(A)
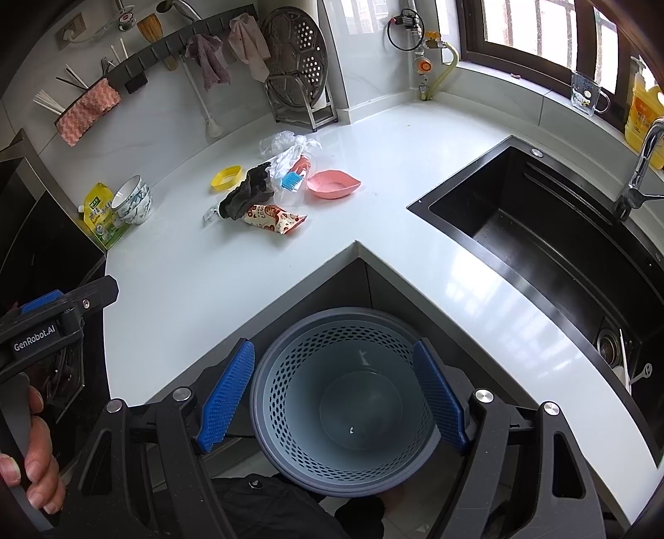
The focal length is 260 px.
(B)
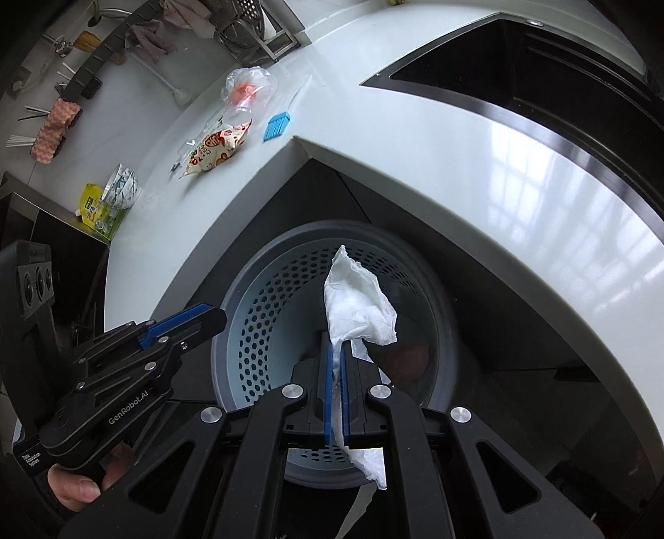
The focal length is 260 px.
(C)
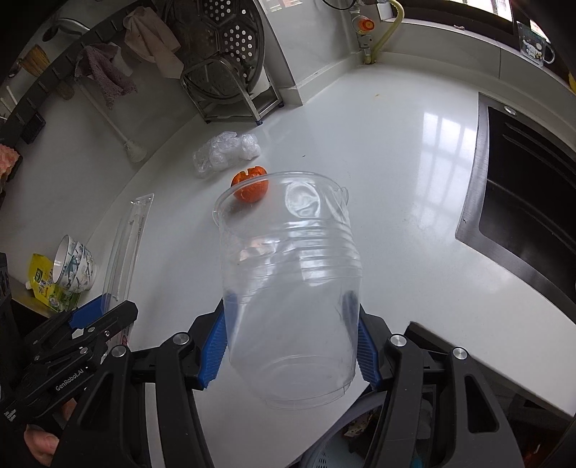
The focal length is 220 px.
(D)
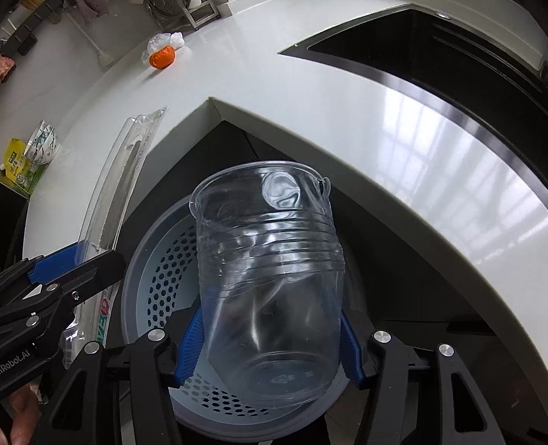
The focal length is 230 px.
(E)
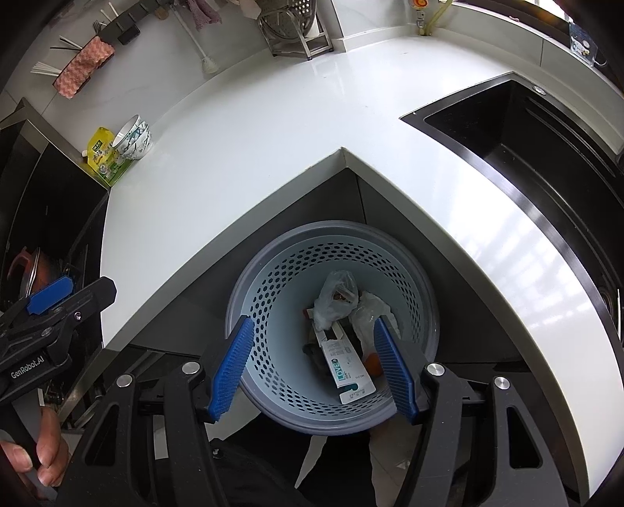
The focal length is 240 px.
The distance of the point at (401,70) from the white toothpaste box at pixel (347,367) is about 55cm.
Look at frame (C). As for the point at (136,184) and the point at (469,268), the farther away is the point at (136,184).
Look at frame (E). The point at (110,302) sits 11cm from the camera.
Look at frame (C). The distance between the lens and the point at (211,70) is 32cm.
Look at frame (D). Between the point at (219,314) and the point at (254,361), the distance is 2cm.
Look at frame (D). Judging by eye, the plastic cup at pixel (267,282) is 8cm from the camera.
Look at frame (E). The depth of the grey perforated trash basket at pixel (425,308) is 25cm.
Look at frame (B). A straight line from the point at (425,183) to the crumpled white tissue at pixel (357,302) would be 9cm long.
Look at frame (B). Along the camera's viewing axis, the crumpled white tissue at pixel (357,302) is 13cm out.
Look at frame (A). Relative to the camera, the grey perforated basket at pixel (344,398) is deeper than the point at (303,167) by 14cm.
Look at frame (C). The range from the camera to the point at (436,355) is 7cm.
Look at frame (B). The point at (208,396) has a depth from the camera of 44cm.
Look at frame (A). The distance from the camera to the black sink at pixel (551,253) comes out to 47cm.
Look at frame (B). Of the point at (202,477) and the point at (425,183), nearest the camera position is the point at (202,477).
